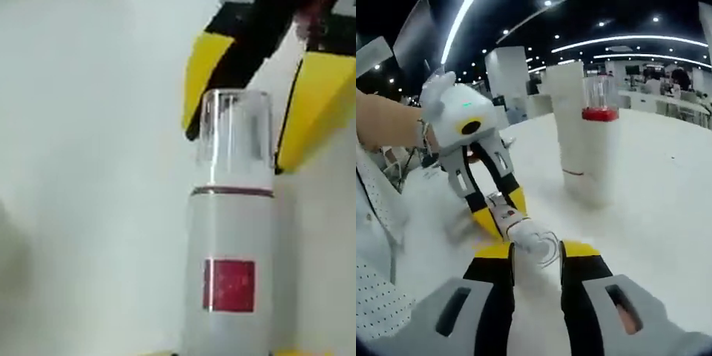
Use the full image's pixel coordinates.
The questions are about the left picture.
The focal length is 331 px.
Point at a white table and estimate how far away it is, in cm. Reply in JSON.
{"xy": [75, 88], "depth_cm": 24.2}
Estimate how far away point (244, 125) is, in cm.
11.1
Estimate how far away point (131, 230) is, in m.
0.157
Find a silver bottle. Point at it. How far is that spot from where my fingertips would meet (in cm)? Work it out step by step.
Where the fingertips would meet: pixel (208, 328), depth: about 12.4 cm
Silver bottle: pixel (228, 275), depth: about 10.0 cm
Ahead = object depth - fingertip depth = 10.0 - 12.4 = -2.4 cm
Right of the fingertips: about 0.7 cm
Down from the fingertips: about -2.8 cm
Total distance = sqrt(ahead^2 + right^2 + down^2) = sqrt((-2.4)^2 + 0.7^2 + (-2.8)^2) = 3.8 cm
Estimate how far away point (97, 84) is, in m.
0.243
